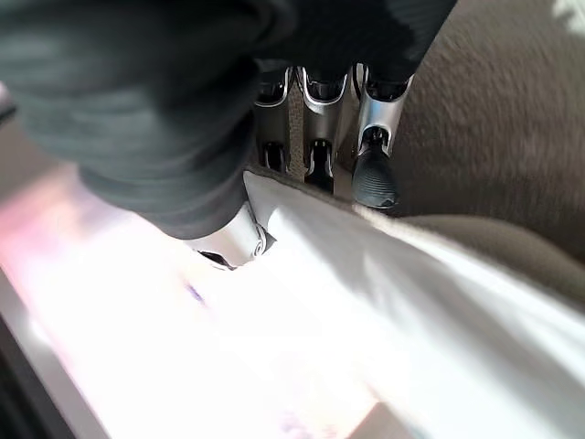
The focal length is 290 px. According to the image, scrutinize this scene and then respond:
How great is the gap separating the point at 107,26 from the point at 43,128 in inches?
1.05

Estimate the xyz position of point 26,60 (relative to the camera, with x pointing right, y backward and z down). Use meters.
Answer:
(-0.037, -0.042, -0.026)

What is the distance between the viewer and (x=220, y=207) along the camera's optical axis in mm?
86

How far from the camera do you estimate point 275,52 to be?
0.075 meters

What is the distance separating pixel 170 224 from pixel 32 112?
0.132ft

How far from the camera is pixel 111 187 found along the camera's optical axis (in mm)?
69

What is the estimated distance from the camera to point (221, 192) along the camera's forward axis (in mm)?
80

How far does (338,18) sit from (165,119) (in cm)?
4.8

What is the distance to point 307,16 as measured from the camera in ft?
0.216

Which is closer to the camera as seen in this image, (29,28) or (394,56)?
(29,28)

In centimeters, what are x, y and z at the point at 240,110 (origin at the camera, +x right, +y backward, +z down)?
(-0.8, -6.5, -2.8)

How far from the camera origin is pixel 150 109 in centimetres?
5.1

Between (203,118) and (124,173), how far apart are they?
2.2 centimetres

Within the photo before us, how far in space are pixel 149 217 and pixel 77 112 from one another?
0.034m

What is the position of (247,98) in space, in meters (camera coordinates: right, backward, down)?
(-0.007, -0.064, -0.030)

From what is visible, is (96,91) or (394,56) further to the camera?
(394,56)

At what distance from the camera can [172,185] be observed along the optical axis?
0.227 ft

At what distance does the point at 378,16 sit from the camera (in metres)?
0.069

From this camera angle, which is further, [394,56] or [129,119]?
[394,56]

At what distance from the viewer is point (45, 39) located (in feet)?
0.130

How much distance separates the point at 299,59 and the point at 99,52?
0.055m
